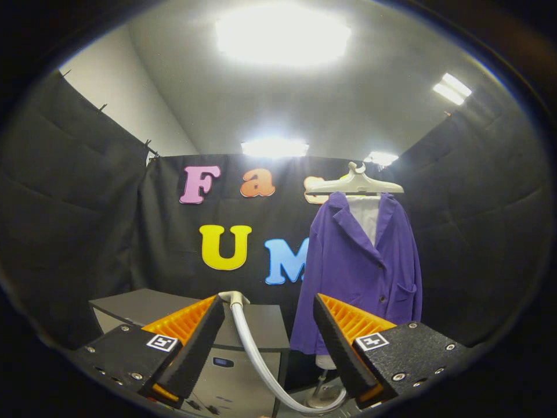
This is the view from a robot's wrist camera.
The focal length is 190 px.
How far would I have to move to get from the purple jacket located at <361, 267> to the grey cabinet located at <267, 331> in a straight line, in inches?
Roughly 13.5 inches
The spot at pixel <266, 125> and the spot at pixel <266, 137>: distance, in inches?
Roughly 12.6 inches
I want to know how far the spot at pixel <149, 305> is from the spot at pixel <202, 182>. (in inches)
Roughly 37.8 inches
